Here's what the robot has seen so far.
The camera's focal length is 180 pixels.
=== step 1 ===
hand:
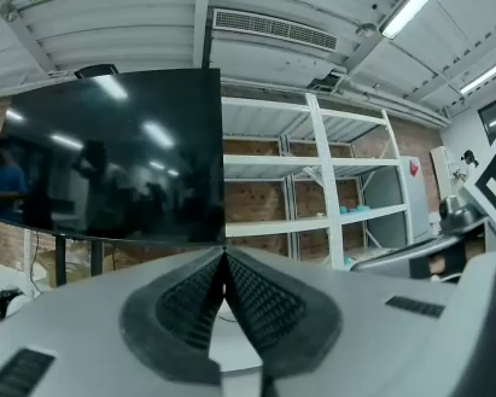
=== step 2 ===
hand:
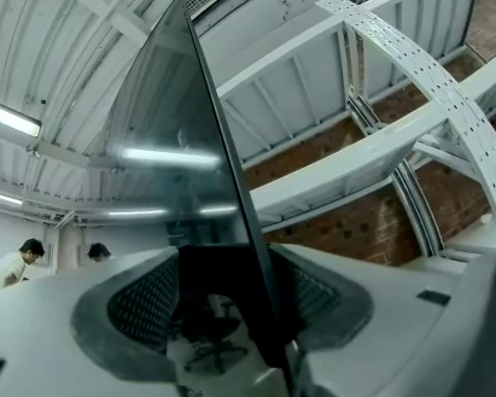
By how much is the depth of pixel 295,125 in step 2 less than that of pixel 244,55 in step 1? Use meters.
0.46 m
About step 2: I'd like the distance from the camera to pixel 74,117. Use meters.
1.31 m
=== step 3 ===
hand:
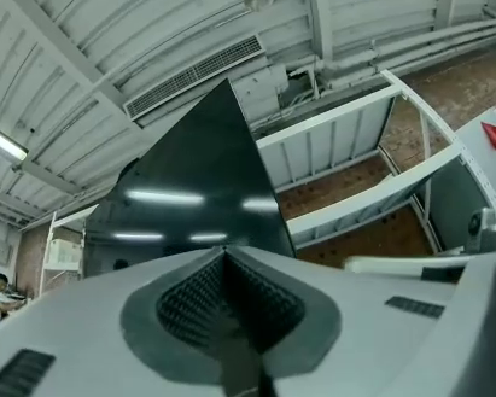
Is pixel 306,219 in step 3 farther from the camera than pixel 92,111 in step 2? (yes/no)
no
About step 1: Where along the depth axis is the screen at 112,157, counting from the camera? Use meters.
0.54 m
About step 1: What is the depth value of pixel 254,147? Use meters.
1.79 m
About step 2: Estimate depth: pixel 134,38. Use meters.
0.75 m
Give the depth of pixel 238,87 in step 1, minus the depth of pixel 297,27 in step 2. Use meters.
0.86 m
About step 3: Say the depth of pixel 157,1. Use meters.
0.69 m
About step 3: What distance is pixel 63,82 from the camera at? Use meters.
0.91 m
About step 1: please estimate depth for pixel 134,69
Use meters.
1.61 m
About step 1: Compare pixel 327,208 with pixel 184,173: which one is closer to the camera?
pixel 184,173
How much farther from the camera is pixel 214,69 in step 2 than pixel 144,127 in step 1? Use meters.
0.54 m
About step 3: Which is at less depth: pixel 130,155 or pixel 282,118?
pixel 282,118
